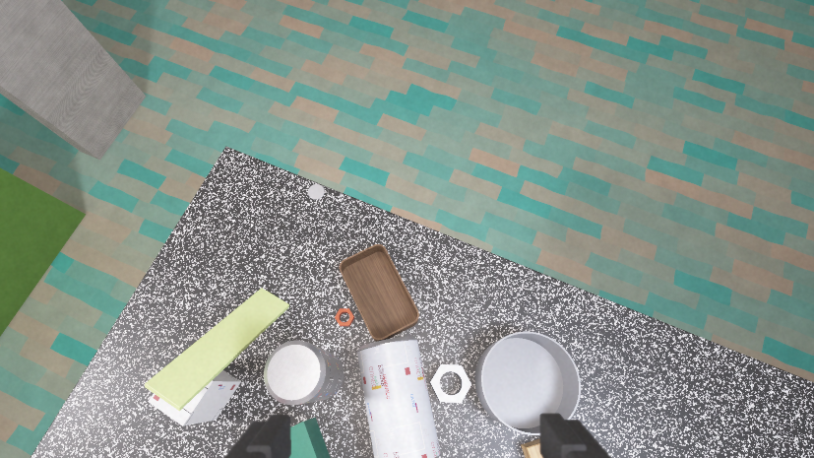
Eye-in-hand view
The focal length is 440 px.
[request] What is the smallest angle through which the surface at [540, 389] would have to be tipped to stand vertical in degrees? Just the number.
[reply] 90
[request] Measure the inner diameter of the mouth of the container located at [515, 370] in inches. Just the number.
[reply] 3.8
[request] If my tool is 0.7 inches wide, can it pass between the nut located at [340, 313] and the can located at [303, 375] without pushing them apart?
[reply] yes
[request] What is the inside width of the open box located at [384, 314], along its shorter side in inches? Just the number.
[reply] 2.2
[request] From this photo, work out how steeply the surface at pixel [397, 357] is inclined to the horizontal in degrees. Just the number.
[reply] 15
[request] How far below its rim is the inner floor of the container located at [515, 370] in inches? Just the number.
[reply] 1.8
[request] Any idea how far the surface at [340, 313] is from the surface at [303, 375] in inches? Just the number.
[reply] 5.6
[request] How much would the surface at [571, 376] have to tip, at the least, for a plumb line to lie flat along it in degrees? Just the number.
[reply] 1
